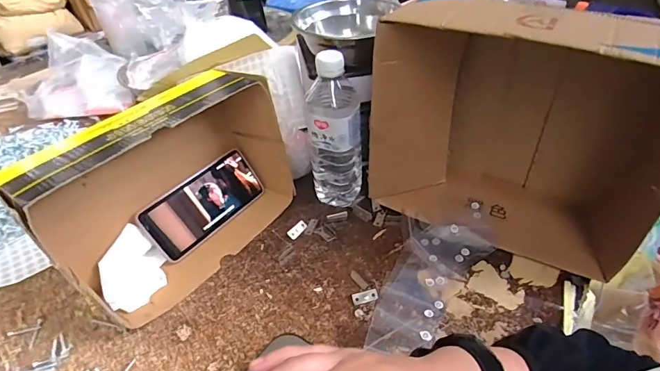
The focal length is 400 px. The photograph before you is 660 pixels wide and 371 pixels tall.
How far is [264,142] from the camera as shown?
0.561 m

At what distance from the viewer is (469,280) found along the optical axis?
0.474 meters

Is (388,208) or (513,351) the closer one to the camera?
(513,351)

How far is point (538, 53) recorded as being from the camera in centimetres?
44.6

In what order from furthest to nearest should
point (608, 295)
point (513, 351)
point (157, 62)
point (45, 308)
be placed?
point (157, 62) → point (608, 295) → point (45, 308) → point (513, 351)

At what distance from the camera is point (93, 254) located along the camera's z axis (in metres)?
0.482

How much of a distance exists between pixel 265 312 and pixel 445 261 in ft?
0.754

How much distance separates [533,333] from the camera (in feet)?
1.085

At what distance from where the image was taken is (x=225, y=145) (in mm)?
585

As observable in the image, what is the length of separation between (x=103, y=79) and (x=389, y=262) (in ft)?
2.282

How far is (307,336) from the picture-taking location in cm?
44.0

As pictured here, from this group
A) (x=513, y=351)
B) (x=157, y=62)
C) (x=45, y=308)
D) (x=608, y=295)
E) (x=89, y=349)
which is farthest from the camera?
(x=157, y=62)

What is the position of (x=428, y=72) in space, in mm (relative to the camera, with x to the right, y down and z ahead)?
(122, -138, 495)

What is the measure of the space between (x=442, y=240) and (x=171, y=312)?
0.345 meters

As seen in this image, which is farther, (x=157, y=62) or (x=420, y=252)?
(x=157, y=62)

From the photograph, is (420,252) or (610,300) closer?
(420,252)

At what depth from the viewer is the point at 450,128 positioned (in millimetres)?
564

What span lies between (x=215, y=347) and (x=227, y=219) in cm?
18.4

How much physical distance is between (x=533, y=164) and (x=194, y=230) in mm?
468

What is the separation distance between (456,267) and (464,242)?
0.042m

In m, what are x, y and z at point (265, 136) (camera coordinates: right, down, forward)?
(-0.084, -0.064, 0.549)

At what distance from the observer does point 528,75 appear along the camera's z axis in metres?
0.474

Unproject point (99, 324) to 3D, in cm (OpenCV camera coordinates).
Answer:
(-25.9, 15.9, 46.8)
